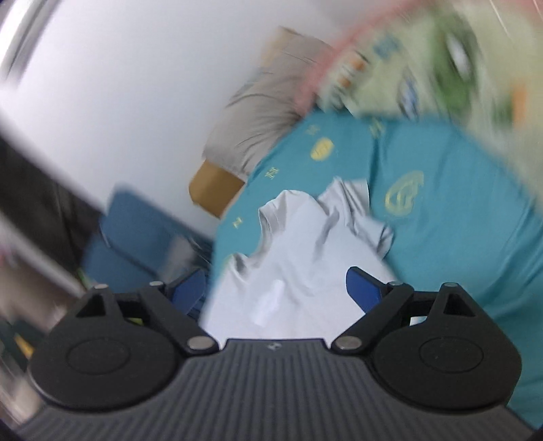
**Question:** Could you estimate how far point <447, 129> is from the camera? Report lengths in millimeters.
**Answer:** Approx. 319 millimeters

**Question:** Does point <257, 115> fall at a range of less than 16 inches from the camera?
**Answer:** No

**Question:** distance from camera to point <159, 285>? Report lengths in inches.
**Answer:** Approx. 3.5 inches

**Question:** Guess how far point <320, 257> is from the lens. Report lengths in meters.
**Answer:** Approx. 0.376 meters

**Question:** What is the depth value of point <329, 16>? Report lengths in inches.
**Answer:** Approx. 36.2 inches

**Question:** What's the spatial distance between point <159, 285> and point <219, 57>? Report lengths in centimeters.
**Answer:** Approx. 117.7 centimeters

